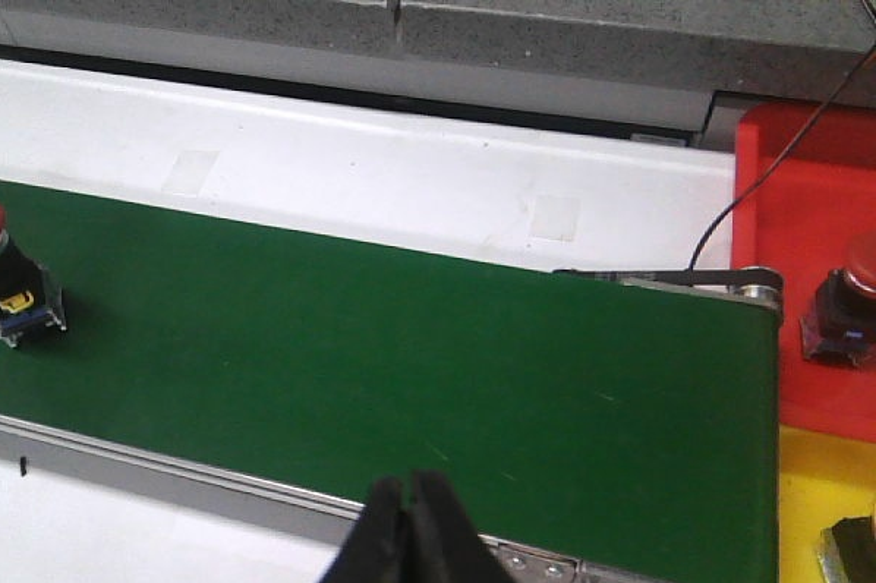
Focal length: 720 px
Q1. How far away along the pointing direction is the red tray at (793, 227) from the gripper fingertips? [m]
A1. 0.367

Q2. The red tray is on the left or the right of the end effector?
A2. right

